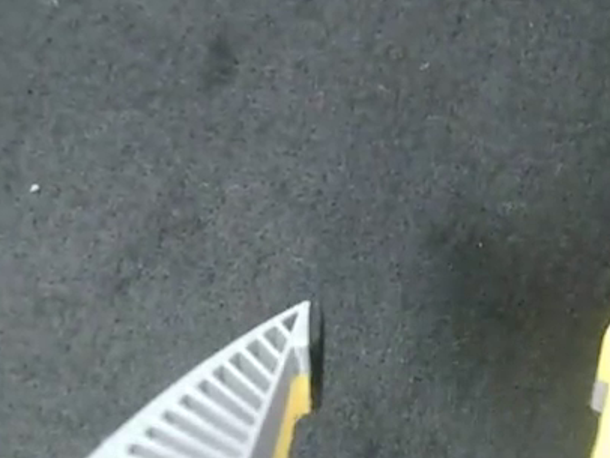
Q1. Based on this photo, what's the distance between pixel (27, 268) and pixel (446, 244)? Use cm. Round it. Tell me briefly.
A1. The distance is about 11 cm.

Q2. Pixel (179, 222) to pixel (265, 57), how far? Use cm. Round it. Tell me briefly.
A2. About 5 cm, straight-line.

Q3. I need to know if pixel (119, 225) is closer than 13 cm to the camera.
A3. no

